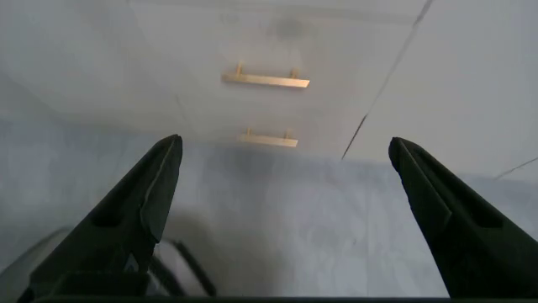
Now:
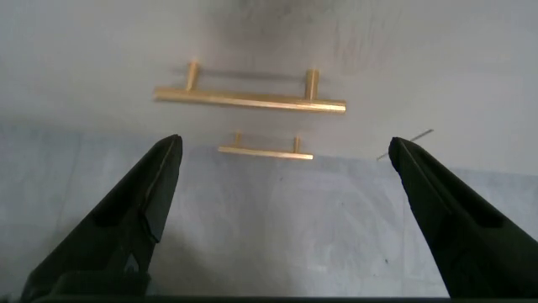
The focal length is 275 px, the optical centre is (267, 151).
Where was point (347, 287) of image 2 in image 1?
[325, 262]
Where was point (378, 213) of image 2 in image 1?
[347, 206]
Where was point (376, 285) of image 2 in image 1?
[347, 261]
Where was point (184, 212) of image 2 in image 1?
[200, 202]
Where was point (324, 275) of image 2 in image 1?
[306, 253]
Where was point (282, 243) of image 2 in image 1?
[274, 227]
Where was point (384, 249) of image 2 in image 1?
[353, 233]
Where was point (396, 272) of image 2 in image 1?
[362, 251]
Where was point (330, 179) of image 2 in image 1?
[312, 181]
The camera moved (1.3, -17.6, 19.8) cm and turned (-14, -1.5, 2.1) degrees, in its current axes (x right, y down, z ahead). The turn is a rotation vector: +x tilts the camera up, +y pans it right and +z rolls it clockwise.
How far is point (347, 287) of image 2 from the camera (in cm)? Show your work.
Match in image 1: (325, 262)
Lens distortion: small
With the camera's turn undone = (325, 262) rotated by (14, 1.5, -2.1) degrees = (331, 188)
Parallax in y = 188 - 287 = -99 px
Pixels from centre = 188 - 151 = 37 px
Depth = (focal length · move down - pixels from centre · move ahead) / parallax = (275 · (-17.6) - 37 · 19.8) / (-99) = (-4840 - 732.6) / (-99) = -5572.6 / (-99) = 56.3 cm
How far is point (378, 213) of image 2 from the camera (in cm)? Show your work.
Match in image 1: (347, 206)
Lens distortion: small
With the camera's turn undone = (347, 206) rotated by (14, 1.5, -2.1) degrees = (354, 135)
Parallax in y = 135 - 213 = -78 px
Pixels from centre = 135 - 151 = -16 px
Depth = (focal length · move down - pixels from centre · move ahead) / parallax = (275 · (-17.6) - (-16) · 19.8) / (-78) = (-4840 - (-316.8)) / (-78) = -4523.2 / (-78) = 58.0 cm
